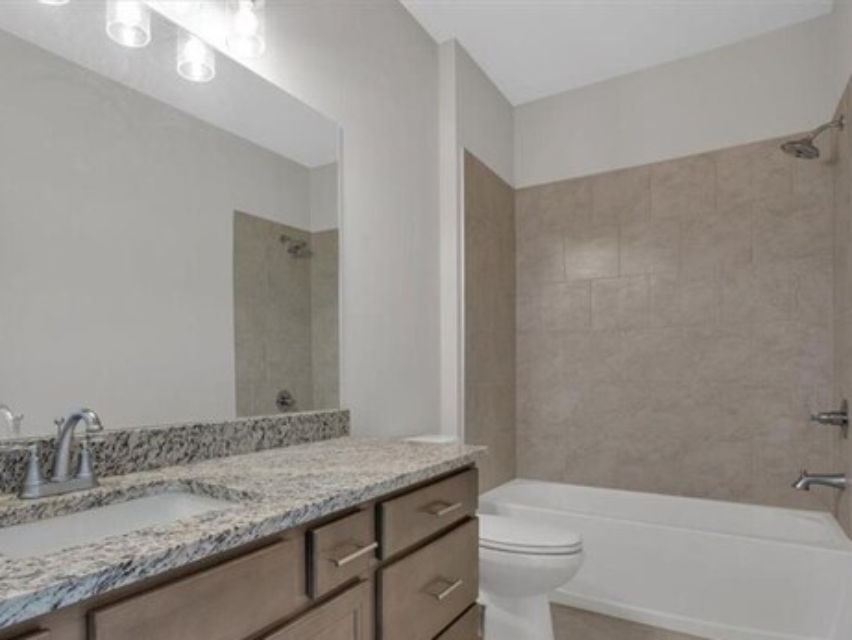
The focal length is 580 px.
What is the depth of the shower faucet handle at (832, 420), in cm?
229.1
